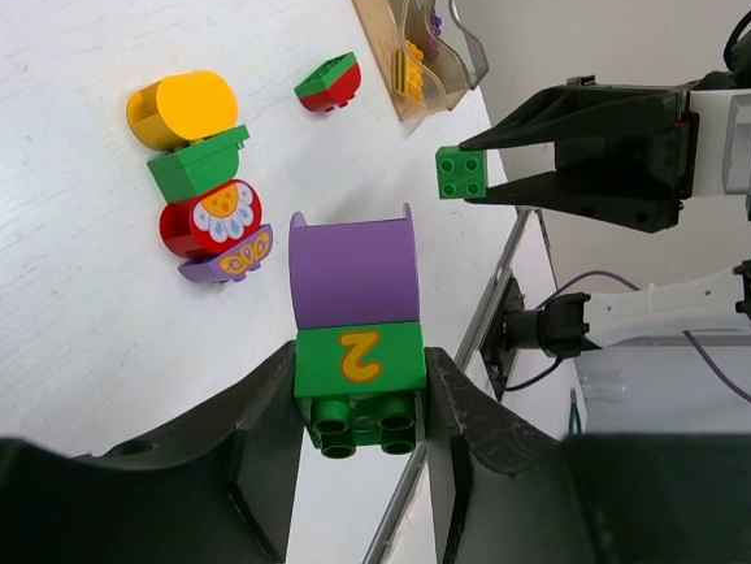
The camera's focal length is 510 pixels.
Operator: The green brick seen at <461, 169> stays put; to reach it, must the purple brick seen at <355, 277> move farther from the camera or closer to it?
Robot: farther
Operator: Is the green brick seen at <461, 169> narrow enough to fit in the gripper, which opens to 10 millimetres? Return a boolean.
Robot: false
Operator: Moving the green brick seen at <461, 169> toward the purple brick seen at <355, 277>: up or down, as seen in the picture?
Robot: down
